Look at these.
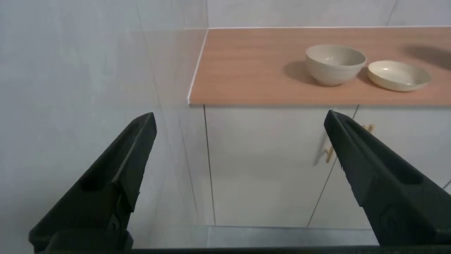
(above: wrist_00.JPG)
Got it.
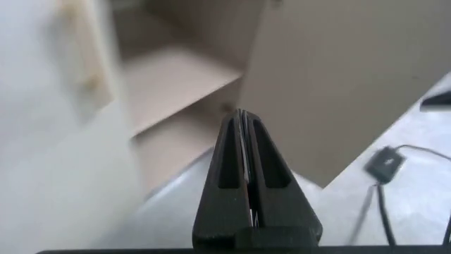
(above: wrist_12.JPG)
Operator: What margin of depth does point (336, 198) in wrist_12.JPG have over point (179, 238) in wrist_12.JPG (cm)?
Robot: 19.7
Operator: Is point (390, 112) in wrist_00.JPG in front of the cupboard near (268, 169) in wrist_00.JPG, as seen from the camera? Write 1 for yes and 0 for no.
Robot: 1
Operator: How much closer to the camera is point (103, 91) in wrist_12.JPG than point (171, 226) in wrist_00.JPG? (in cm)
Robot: 8.3
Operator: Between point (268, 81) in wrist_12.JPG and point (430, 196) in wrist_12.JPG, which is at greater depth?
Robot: point (430, 196) in wrist_12.JPG
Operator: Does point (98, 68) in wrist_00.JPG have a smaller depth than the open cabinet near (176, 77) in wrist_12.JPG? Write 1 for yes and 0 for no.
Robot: 1
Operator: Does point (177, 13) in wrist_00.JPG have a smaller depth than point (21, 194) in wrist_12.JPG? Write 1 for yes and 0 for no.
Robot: 0
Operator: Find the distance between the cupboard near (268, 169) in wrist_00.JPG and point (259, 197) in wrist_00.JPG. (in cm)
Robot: 15.4
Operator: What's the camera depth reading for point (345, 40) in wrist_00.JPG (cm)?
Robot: 88.2
